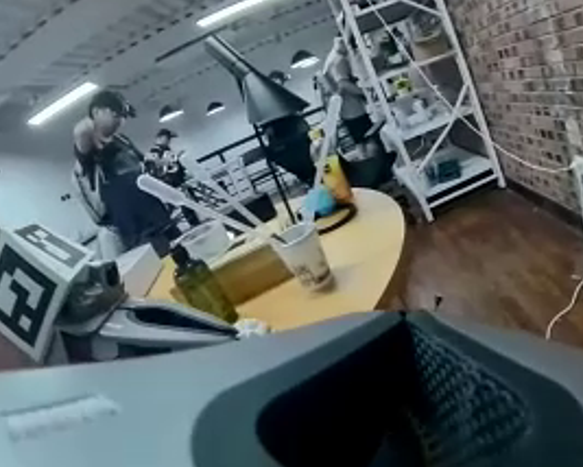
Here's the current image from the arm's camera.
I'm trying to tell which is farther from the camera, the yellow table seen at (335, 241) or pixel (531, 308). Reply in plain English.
Depth comparison of the yellow table seen at (335, 241) and pixel (531, 308): the farther is pixel (531, 308).
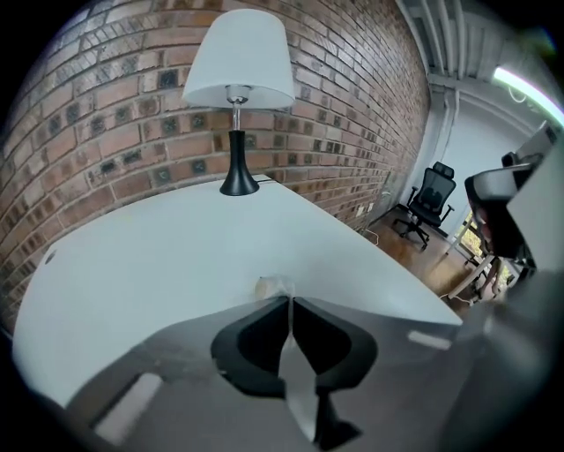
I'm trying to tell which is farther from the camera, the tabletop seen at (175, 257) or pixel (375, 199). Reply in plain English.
Depth comparison of the tabletop seen at (175, 257) and pixel (375, 199): the farther is pixel (375, 199).
